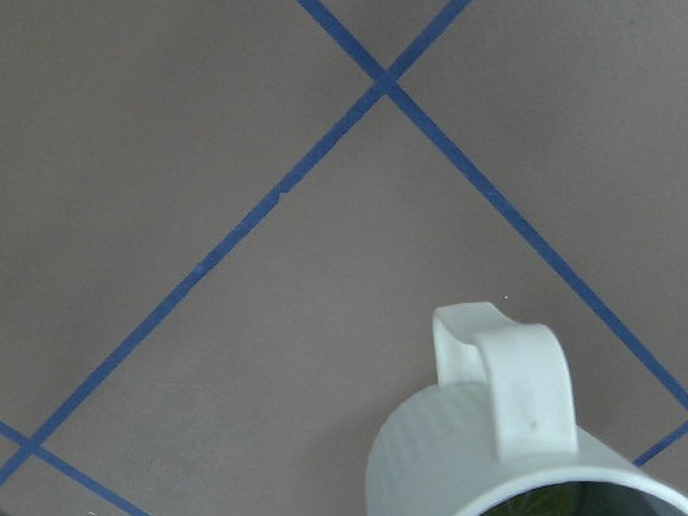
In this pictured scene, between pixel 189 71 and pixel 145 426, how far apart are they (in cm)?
27.8

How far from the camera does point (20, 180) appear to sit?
40.6cm

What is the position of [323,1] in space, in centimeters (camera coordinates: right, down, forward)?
(-1.2, -15.9, 37.7)

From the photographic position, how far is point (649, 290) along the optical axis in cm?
46.2

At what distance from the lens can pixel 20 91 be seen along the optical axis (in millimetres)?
386

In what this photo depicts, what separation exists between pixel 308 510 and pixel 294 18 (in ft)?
1.300

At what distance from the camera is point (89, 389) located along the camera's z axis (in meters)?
0.465

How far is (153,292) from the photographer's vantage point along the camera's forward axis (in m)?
0.440

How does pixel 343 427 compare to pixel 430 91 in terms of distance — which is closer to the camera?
pixel 430 91

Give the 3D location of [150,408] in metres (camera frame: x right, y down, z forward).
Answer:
(-0.154, 0.119, 0.474)

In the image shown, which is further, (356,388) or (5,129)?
(356,388)

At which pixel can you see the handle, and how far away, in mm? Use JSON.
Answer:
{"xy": [512, 375], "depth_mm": 142}

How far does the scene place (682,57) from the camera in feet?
1.317

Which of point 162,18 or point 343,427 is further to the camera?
point 343,427

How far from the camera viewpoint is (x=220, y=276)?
0.438 meters

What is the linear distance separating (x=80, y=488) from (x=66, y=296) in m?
0.176

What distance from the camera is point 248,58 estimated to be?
38.7 cm

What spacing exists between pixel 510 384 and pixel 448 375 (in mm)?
55
